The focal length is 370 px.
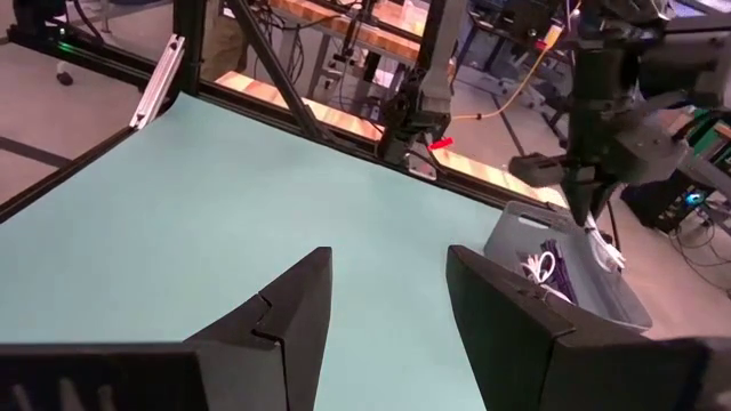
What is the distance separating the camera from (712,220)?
3000 mm

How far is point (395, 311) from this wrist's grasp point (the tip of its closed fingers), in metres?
0.324

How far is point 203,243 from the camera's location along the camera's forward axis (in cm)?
40.3

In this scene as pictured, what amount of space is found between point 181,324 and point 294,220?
0.185 m

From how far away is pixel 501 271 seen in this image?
87 millimetres

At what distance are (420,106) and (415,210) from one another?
16.4cm

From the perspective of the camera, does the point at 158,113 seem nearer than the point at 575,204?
No

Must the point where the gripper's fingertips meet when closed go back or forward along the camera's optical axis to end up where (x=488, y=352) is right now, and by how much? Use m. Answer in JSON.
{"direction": "back", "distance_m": 0.028}

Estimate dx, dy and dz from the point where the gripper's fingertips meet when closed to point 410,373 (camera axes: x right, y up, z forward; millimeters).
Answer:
(37, -147, 254)

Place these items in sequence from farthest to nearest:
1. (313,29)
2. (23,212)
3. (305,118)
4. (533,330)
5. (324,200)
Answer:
(313,29)
(305,118)
(324,200)
(23,212)
(533,330)

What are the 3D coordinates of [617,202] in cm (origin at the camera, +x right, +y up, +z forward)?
(220.8, 1.5, 320.2)

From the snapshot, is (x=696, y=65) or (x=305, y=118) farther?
(x=305, y=118)

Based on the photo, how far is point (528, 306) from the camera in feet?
0.229

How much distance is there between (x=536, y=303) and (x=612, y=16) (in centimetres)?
38.8

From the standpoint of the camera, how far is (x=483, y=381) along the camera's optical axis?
0.276 ft

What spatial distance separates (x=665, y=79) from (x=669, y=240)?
11.251 ft

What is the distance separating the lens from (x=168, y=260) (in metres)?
0.372

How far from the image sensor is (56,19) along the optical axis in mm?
593

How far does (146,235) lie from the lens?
0.387 metres

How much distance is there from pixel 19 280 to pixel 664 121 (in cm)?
59.1

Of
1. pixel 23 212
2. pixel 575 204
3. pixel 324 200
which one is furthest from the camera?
pixel 324 200

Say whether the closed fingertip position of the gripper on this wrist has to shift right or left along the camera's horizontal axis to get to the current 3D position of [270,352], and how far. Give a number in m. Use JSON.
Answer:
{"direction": "left", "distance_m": 0.024}

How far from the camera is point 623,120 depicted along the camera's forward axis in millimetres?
357

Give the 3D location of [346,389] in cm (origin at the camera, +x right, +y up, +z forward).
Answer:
(-1.4, -16.4, 33.0)

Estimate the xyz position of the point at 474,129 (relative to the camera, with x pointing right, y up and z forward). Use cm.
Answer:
(102.1, 67.9, 339.1)

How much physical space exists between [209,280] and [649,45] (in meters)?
0.456

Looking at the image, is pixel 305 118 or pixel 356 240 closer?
pixel 356 240
